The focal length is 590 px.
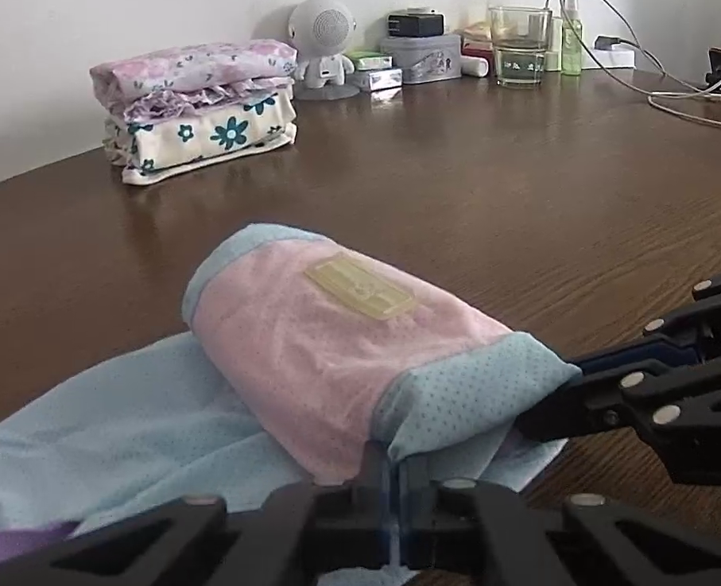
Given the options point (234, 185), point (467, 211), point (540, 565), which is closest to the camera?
point (540, 565)

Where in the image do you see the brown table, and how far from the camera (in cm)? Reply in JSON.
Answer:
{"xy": [552, 187], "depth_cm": 41.1}

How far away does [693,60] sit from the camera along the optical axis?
4.176 feet

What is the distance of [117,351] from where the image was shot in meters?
0.268

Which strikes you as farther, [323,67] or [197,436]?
[323,67]

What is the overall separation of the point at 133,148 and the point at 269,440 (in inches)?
14.61

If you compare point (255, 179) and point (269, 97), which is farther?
point (269, 97)

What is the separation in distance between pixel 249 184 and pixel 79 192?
171 millimetres

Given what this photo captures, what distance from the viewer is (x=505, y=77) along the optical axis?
74.1 cm

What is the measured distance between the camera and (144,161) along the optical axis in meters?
0.470

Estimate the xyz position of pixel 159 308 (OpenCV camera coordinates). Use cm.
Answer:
(-10.6, 0.8, 29.9)

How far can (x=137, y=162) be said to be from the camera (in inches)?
18.53

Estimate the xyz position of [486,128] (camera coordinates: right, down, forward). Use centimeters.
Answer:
(12.1, -16.2, 55.4)

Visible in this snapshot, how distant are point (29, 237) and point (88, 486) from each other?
0.989ft

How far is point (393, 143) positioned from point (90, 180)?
290 millimetres

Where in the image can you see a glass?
(520, 45)

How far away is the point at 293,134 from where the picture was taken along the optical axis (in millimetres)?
545

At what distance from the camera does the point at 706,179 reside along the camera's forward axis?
42.1 cm

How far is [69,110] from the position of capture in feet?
2.006
